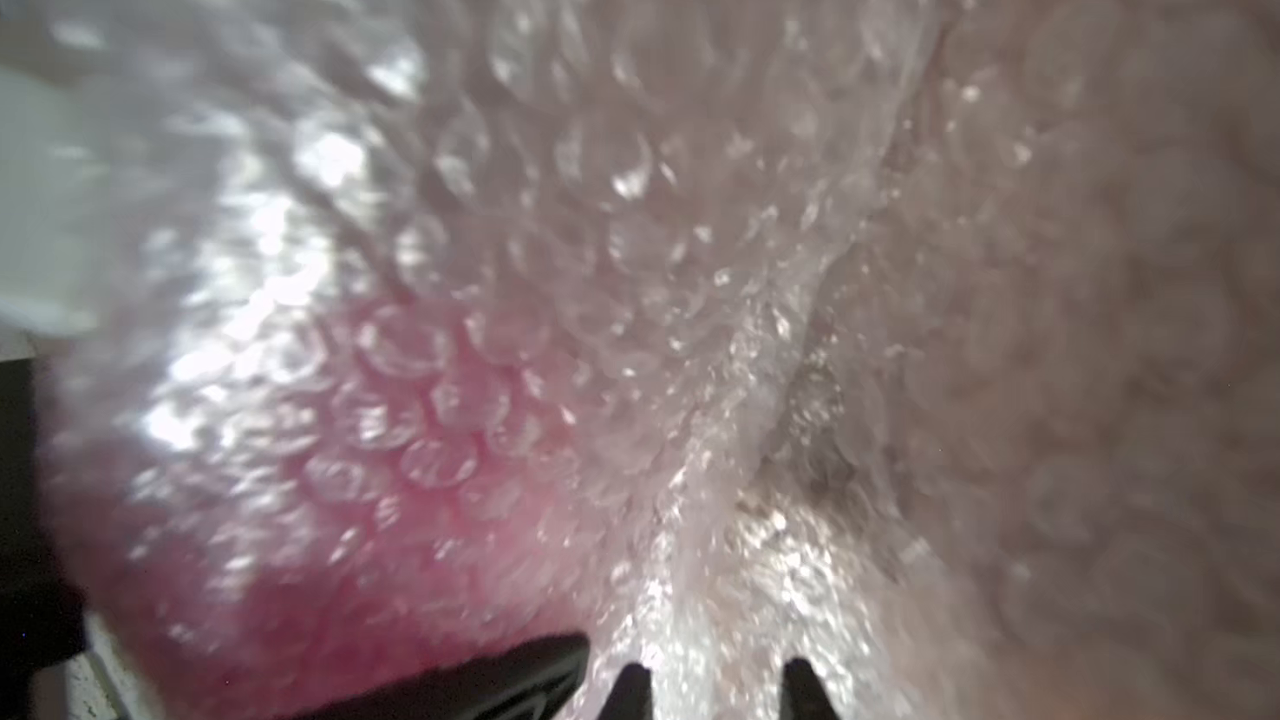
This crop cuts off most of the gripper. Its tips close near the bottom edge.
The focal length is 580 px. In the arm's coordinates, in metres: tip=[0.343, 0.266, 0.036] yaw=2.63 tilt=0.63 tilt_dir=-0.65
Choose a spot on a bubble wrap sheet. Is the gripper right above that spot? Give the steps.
Bubble wrap sheet: pixel (913, 268)
Where the gripper would land: (802, 598)
Error right in the image ≈ 0.014 m
Error up in the image ≈ 0.064 m
Image right, in the arm's axes = (cos(yaw), sin(yaw)) = (cos(2.63), sin(2.63)) = (-0.872, 0.490)
Image up, in the arm's axes = (-sin(yaw), cos(yaw)) = (-0.490, -0.872)
Move = error right · image right + error up · image up = 0.014 · (-0.872, 0.490) + 0.064 · (-0.490, -0.872) = (-0.044, -0.049) m
Goal = tip + move = (0.343, 0.266) + (-0.044, -0.049) = (0.299, 0.217) m
Distance to move = √((-0.044)² + (-0.049)²) = 0.066 m
Lined up (within 0.02 m)? 0.066 ≥ 0.02, so no
